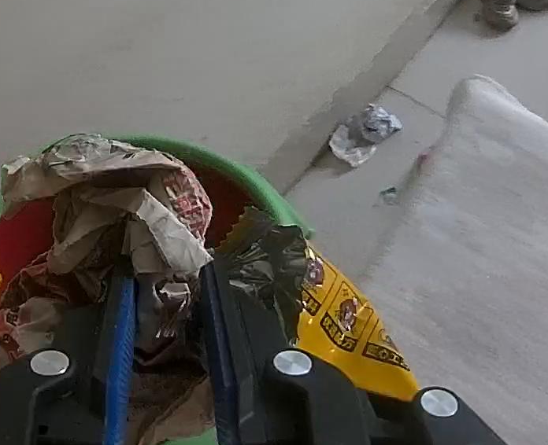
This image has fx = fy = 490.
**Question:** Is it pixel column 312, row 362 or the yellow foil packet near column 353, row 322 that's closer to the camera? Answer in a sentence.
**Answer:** Pixel column 312, row 362 and the yellow foil packet near column 353, row 322 differ in depth, and the closer of them is pixel column 312, row 362.

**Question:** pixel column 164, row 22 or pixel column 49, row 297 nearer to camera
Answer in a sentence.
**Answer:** Of pixel column 164, row 22 and pixel column 49, row 297, nearest the camera position is pixel column 49, row 297.

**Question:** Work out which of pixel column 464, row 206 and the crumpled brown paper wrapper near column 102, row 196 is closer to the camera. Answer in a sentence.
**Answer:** Of pixel column 464, row 206 and the crumpled brown paper wrapper near column 102, row 196, the camera is closer to the crumpled brown paper wrapper near column 102, row 196.

